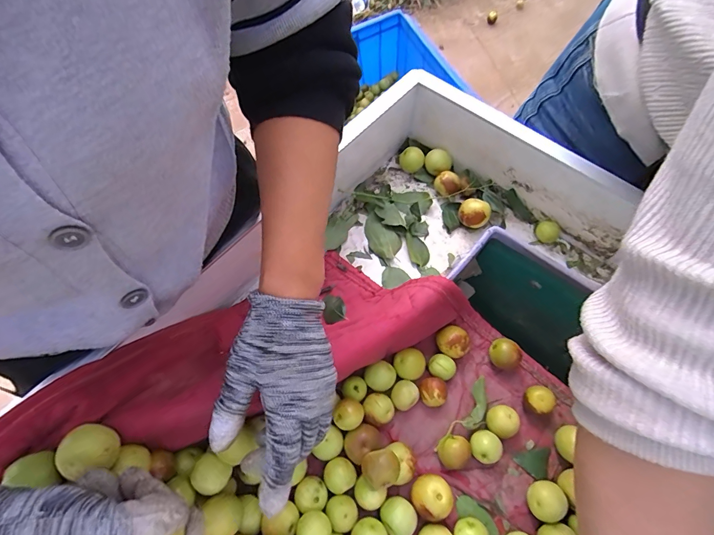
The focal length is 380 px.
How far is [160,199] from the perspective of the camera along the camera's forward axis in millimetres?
194

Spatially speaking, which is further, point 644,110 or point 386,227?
point 386,227

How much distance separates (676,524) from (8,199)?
0.35 metres

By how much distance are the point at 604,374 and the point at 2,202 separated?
29.9 cm

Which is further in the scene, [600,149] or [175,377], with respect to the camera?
[600,149]

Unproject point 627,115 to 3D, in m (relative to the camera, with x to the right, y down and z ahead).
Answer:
(0.290, -0.163, 0.412)

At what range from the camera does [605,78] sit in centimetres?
44.4

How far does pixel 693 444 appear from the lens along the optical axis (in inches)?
7.31

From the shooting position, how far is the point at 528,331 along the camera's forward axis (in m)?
0.50

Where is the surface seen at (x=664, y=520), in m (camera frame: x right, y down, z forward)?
(0.165, 0.136, 0.207)

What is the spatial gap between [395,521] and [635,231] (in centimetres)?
30.2

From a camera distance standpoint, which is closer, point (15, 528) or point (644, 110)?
point (15, 528)

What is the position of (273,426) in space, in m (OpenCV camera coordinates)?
(-0.054, 0.103, 0.246)

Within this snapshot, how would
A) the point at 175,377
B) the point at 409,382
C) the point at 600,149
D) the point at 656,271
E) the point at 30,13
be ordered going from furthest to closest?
the point at 600,149 > the point at 409,382 > the point at 175,377 > the point at 656,271 > the point at 30,13

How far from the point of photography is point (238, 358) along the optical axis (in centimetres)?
26.5

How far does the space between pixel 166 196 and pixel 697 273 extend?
10.37 inches

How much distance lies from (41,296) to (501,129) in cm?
46.5

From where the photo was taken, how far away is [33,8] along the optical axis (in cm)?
13.0

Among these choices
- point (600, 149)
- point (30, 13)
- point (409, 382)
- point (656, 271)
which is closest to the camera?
point (30, 13)

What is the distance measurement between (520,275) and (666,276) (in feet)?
0.81

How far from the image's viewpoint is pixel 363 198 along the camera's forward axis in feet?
1.72

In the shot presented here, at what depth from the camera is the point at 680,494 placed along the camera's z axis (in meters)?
0.20

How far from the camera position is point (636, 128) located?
1.338ft
